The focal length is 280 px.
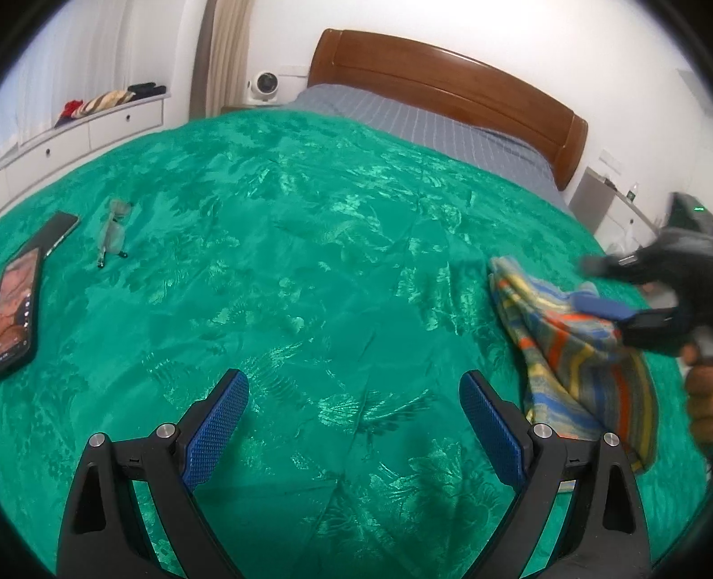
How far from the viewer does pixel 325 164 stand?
0.440m

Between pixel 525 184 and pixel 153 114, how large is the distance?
226.3cm

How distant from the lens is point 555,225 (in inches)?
23.08

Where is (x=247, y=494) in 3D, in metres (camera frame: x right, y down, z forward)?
(-0.052, 0.098, 0.097)

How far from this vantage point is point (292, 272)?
0.220m

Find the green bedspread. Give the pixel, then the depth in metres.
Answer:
[311,289], 0.210 metres

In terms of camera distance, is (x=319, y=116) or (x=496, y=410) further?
(x=319, y=116)

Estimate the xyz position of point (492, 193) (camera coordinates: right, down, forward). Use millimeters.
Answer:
(354, -252, 624)

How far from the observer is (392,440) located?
0.452ft

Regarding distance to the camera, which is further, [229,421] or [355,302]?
[355,302]

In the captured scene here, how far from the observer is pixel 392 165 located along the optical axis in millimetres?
544

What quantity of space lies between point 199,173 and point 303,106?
3.316 feet

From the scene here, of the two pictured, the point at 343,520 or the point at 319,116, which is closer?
the point at 343,520

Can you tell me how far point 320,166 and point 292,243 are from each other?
0.245 metres

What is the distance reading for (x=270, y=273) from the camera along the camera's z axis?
0.212 meters

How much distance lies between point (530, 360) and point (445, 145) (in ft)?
3.653

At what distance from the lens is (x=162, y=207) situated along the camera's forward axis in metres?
0.246

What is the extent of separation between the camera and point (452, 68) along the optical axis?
3.856 feet
